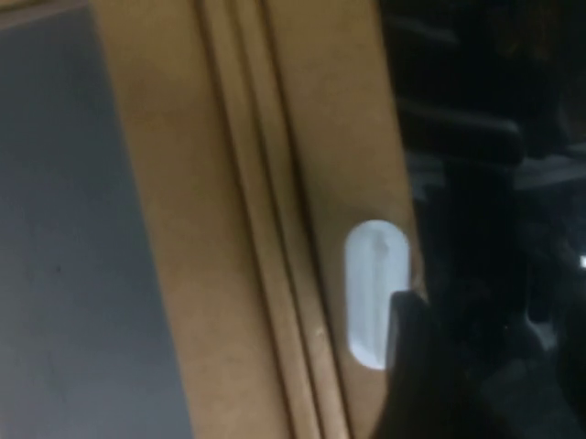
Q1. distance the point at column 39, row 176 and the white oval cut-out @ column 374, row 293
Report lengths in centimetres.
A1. 9.8 centimetres

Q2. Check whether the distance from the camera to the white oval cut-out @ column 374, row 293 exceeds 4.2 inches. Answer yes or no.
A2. yes

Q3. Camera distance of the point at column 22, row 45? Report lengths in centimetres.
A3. 15.0 centimetres

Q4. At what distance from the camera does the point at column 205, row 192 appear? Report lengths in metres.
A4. 0.144 metres

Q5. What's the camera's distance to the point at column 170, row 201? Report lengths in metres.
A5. 0.145 metres

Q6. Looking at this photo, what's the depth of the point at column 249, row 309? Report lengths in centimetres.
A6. 14.8 centimetres

